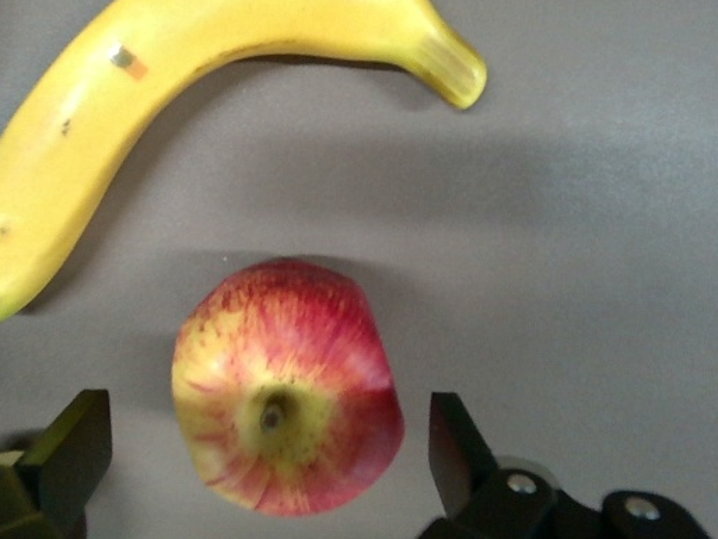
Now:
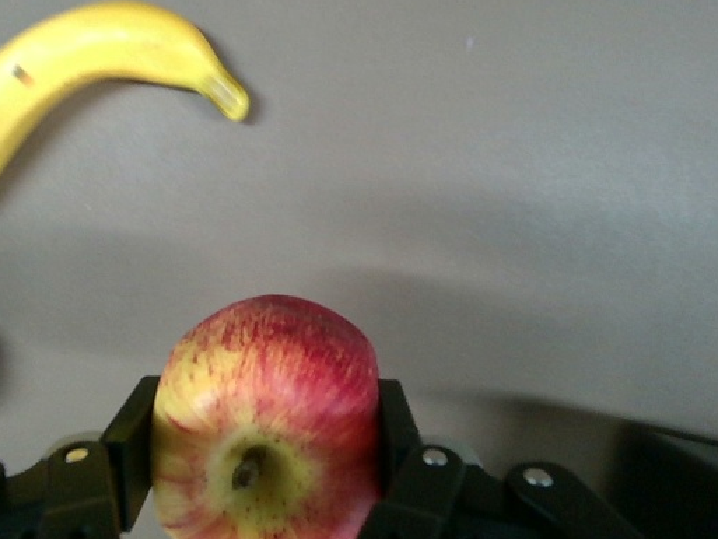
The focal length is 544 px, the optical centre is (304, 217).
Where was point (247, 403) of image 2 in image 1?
moved
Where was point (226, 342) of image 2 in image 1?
moved
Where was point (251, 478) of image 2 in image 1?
moved
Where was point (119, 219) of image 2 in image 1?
hidden
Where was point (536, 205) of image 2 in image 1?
out of view
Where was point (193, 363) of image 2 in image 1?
moved
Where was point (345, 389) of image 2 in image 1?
moved
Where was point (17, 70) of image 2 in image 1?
[121, 55]
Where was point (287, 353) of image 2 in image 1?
moved
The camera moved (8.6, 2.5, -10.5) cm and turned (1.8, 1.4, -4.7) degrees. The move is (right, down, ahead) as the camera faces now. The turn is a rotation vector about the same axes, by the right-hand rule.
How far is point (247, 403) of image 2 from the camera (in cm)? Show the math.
Match in image 1: it moved, so can't triangulate
Estimated depth ≈ 12.7 cm
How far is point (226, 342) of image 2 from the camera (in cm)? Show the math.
Match in image 1: it moved, so can't triangulate
Estimated depth ≈ 13.6 cm
